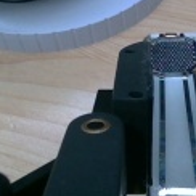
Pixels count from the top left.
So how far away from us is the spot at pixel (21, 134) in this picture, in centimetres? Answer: 18.1 centimetres
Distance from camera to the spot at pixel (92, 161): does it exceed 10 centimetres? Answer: no
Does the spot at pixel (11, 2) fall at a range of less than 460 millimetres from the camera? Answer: yes
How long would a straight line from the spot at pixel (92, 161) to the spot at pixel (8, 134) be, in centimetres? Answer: 12.5 centimetres
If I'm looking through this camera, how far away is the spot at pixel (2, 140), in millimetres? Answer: 181 millimetres
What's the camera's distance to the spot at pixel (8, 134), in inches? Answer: 7.2 inches
